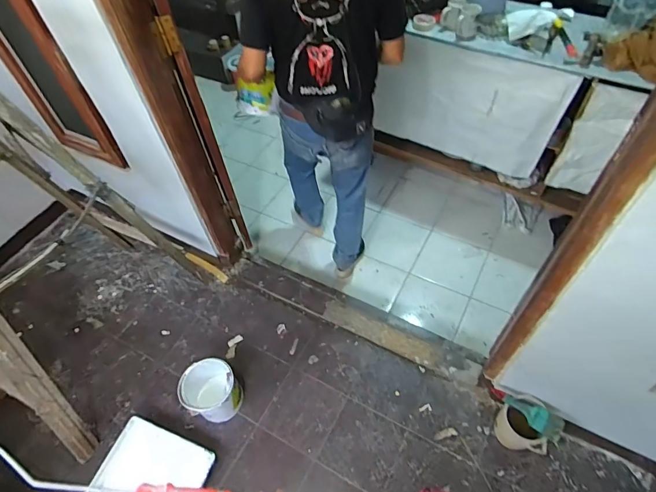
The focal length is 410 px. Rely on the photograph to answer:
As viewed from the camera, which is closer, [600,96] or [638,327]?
[638,327]

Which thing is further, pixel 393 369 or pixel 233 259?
pixel 233 259

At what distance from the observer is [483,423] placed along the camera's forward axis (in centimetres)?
147.9

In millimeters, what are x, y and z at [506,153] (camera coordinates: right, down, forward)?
(830, -429, 1896)

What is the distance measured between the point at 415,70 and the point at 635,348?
4.605 ft

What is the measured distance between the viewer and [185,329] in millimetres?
1797

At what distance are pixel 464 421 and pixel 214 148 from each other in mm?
1426

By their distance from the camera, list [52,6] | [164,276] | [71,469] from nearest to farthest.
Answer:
1. [52,6]
2. [71,469]
3. [164,276]

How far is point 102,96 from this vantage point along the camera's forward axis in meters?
1.387

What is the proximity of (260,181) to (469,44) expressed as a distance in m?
1.324

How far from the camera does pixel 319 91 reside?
1.334 m

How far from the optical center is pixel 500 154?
6.293ft

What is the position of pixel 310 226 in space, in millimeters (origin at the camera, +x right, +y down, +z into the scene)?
(-92, -104, 2195)

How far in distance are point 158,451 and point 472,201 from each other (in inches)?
73.33

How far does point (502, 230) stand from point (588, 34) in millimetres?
923

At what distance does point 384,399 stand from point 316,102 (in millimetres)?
1099

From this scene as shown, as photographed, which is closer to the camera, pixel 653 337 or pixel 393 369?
pixel 653 337

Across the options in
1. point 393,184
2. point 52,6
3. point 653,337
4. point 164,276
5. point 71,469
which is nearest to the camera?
point 653,337

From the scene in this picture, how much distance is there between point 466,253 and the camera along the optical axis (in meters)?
2.076

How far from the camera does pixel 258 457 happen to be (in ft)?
4.775

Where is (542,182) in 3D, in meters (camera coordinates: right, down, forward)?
(1.009, -0.298, 1.919)

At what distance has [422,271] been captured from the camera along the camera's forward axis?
203.3 centimetres

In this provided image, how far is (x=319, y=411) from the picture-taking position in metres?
1.543
